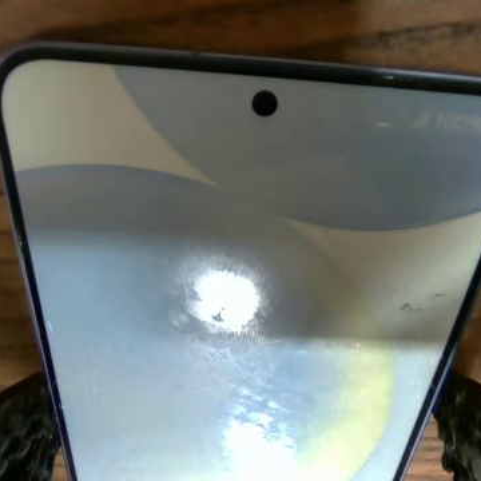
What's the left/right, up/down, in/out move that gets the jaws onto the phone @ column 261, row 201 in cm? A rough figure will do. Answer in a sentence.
The move is 0 centimeters right, 5 centimeters up and 1 centimeter back.

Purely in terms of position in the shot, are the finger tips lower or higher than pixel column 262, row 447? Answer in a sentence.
In the shot, the finger tips appear higher than pixel column 262, row 447.

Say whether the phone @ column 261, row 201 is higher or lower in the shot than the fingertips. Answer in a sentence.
The phone @ column 261, row 201 is higher in the shot.

